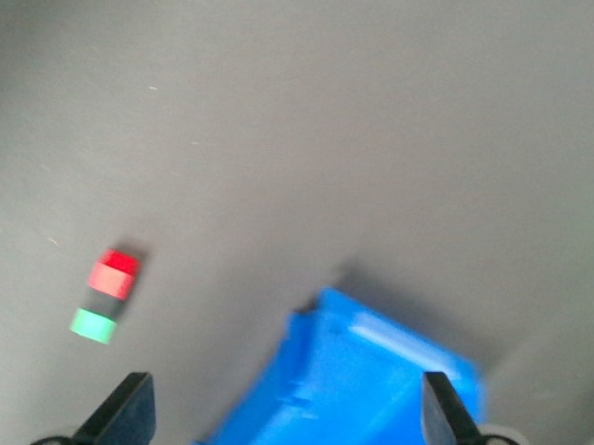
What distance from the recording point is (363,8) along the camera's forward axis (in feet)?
1.490

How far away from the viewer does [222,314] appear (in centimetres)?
58.2

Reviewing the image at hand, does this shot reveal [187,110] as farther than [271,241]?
No

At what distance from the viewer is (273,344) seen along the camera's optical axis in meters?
0.599

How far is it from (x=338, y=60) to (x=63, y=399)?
551mm

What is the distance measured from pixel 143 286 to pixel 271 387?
195 millimetres

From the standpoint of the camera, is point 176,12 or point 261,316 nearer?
point 176,12

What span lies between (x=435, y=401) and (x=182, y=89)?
41.9 centimetres

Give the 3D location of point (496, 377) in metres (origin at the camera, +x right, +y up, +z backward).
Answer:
(0.294, -0.228, -0.658)

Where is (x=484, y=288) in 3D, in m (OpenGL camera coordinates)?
(0.250, -0.088, -0.599)

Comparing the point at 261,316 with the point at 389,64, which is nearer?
the point at 389,64

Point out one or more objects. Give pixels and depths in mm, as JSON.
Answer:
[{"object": "blue bin", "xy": [341, 416], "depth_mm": 632}]

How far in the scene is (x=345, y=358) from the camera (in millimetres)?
593

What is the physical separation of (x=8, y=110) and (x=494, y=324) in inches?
25.09

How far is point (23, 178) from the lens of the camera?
49.2 centimetres

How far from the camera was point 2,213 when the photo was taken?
19.83 inches

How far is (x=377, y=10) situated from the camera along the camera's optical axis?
45.6 centimetres

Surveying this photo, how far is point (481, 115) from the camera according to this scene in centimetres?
50.7
